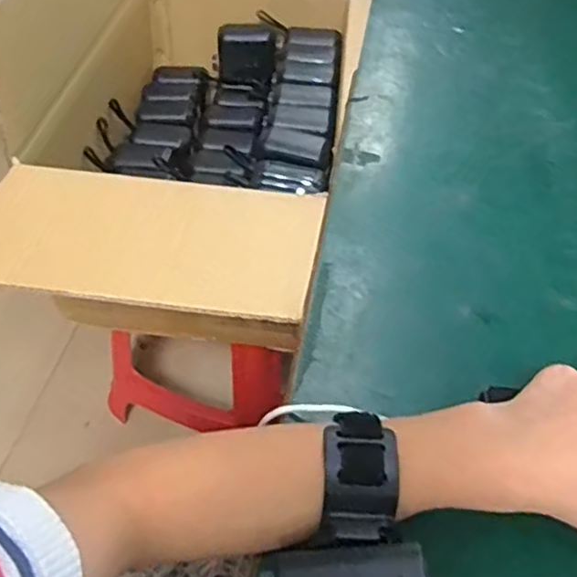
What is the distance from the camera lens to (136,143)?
0.977 meters

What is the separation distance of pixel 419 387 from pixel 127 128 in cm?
71.1

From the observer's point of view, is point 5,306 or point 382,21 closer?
point 382,21

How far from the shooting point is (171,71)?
112.9cm

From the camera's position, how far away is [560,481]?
1.059 ft

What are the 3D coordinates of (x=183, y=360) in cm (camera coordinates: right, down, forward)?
(-21.1, 14.0, 131.1)

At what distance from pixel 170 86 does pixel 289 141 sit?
1.126 feet

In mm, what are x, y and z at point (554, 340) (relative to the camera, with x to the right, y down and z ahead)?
(182, 34, 467)

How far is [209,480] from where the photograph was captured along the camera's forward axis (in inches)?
12.87

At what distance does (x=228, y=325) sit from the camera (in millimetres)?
813

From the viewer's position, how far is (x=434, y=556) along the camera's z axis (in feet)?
1.160

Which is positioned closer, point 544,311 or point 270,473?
point 270,473

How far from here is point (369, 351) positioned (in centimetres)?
45.3

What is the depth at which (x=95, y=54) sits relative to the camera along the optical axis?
83.6 cm

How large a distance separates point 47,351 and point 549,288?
1165 millimetres

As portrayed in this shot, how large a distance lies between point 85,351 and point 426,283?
1.068 metres

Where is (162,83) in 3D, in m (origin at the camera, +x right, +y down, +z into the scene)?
(-0.215, -0.348, 1.071)

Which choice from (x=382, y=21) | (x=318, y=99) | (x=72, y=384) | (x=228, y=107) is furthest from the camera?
(x=72, y=384)

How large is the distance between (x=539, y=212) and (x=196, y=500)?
36.7cm

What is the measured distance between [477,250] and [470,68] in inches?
11.94

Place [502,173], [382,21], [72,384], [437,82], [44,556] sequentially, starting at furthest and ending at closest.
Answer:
[72,384]
[382,21]
[437,82]
[502,173]
[44,556]

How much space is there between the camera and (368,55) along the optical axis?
713 millimetres
